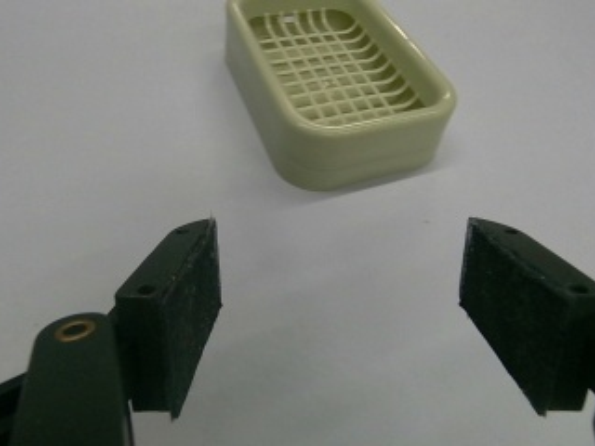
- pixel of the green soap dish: <337, 88>
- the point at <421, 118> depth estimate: 7 inches
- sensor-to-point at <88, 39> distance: 9 inches
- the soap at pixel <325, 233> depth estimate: no soap in this image
